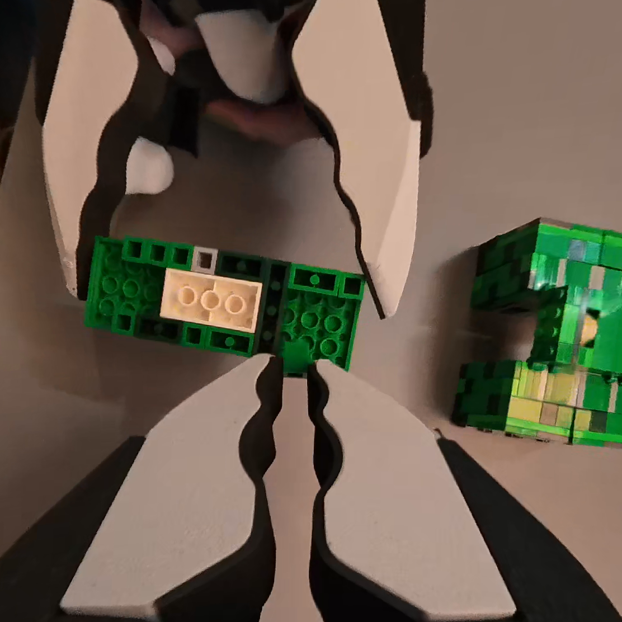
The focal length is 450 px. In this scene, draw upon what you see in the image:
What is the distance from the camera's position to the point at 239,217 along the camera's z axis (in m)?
0.239

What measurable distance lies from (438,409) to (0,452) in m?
0.222

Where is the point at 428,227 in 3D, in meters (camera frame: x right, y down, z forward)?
(0.062, -0.041, 0.257)

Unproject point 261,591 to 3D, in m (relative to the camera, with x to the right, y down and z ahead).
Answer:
(-0.008, 0.048, 0.069)

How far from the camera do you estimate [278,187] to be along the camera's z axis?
0.804 feet

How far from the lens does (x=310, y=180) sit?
9.79 inches

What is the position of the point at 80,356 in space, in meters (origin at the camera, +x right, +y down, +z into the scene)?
(-0.112, 0.023, 0.214)

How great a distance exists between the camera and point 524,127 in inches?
10.86

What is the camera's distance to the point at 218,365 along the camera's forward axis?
226 millimetres

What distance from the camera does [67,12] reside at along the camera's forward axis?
0.511ft

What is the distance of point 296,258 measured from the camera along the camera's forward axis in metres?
0.241

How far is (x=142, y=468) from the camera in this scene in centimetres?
8.1

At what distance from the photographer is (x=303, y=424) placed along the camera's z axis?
22.9cm

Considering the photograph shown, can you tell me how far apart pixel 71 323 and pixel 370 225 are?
155 mm

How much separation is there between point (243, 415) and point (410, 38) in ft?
0.364
